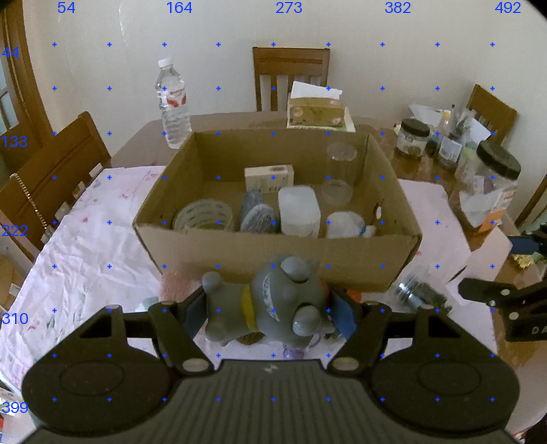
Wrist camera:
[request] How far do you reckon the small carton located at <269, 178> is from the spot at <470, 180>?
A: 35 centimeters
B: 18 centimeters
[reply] A
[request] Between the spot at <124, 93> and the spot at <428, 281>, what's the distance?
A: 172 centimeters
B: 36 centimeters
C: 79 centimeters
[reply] A
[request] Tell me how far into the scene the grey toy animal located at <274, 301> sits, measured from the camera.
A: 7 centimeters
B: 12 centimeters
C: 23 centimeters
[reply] B
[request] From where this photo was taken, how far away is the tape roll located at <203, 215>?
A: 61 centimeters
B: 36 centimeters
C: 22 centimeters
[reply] B
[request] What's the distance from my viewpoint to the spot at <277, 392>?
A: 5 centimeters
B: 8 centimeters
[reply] A
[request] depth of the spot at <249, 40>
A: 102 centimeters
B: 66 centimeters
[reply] A
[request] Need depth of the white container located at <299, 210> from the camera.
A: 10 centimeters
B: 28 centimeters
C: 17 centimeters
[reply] B
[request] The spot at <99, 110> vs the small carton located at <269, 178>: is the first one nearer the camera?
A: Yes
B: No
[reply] B
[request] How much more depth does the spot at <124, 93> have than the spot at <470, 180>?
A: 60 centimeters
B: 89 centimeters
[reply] B
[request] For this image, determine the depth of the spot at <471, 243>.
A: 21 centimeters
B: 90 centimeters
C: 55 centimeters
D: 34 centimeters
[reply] D
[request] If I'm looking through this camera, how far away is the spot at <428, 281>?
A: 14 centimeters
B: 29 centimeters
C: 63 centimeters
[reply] B
